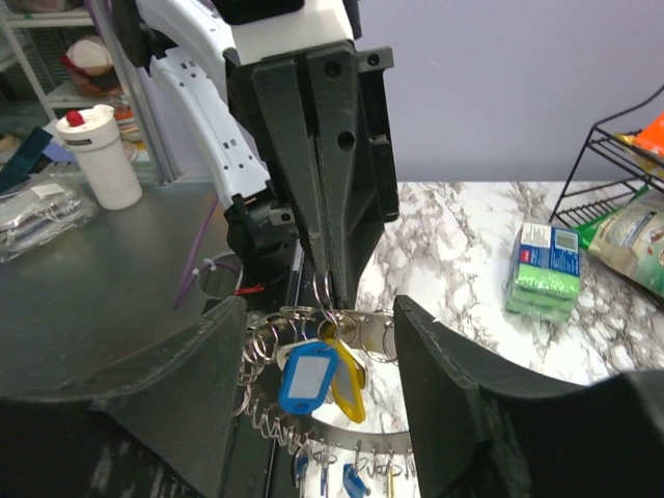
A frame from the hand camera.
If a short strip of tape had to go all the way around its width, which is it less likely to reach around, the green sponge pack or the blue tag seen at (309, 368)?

the green sponge pack

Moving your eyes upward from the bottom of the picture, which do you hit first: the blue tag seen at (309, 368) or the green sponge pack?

the blue tag

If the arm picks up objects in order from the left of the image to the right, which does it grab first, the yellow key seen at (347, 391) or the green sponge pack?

the yellow key

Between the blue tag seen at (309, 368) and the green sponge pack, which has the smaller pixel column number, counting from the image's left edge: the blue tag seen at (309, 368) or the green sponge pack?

the blue tag

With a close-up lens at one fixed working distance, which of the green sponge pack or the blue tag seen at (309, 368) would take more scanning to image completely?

the green sponge pack

